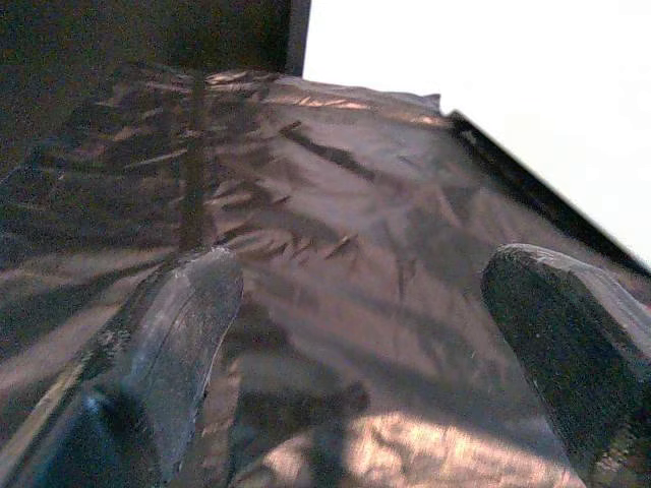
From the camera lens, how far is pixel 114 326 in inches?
2.51

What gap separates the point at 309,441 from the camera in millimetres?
172

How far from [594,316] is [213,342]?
7.0 cm

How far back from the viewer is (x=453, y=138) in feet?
1.633

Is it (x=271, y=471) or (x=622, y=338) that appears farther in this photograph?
(x=271, y=471)

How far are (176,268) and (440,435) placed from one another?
15.3 cm

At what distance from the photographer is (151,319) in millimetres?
65

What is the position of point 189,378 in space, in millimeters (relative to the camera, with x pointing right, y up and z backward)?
(-25, -24, -72)

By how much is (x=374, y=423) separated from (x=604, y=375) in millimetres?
134

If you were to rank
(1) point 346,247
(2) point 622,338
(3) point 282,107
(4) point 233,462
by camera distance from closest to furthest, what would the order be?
1. (2) point 622,338
2. (4) point 233,462
3. (1) point 346,247
4. (3) point 282,107

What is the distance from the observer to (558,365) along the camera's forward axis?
7.4 centimetres

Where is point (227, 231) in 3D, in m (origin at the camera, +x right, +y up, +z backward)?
(-0.064, 0.007, -0.255)

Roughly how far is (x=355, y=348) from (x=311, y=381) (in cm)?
3.1

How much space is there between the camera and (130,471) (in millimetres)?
60

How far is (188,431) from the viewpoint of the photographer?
0.074 metres

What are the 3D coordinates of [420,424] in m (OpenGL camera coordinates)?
(0.041, -0.081, -0.184)

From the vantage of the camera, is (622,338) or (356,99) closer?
(622,338)

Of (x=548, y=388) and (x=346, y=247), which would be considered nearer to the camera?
(x=548, y=388)

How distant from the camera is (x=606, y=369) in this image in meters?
0.063

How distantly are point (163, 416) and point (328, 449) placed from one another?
12.4 cm

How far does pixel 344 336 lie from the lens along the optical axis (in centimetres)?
21.5

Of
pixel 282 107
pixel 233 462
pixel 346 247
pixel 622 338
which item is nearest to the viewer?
pixel 622 338

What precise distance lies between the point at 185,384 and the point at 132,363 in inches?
0.58
